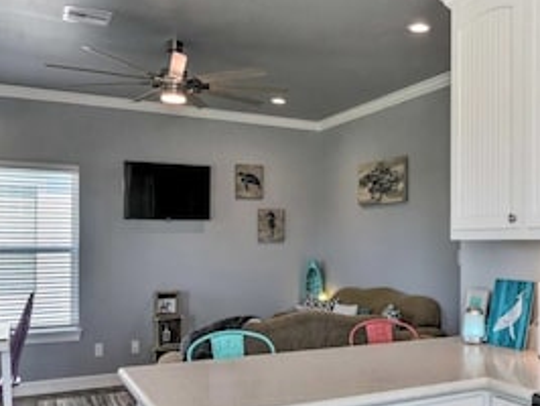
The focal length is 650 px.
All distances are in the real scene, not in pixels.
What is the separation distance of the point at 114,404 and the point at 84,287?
1.28 metres

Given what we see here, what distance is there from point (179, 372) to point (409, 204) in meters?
4.05

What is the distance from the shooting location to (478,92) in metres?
2.67

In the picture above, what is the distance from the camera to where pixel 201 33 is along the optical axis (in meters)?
4.70

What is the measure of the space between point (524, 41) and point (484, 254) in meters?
1.06

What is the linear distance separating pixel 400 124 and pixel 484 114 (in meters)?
3.56

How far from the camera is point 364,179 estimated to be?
667 centimetres

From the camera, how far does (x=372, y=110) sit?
21.7 ft

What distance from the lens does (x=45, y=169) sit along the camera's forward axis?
6.57 meters

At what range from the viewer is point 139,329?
22.2 feet

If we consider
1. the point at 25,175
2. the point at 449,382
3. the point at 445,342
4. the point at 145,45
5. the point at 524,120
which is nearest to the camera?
the point at 449,382

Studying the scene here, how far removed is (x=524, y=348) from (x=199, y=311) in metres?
4.79

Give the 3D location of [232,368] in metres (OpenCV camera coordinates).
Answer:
(-0.12, 0.60, 2.39)

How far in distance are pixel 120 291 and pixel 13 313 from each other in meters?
0.92

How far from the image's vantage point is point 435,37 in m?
4.46

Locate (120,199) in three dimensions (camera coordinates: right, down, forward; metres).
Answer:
(-1.39, -0.01, 6.81)

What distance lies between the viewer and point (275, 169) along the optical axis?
24.5 ft

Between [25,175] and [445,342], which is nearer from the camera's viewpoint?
[445,342]

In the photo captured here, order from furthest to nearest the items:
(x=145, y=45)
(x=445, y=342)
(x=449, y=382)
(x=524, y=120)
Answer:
(x=145, y=45) > (x=445, y=342) > (x=524, y=120) > (x=449, y=382)

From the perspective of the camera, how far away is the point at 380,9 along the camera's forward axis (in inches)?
157

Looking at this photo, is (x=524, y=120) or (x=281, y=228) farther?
(x=281, y=228)

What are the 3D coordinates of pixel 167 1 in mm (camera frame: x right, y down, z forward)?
(-556, -1173, 4118)
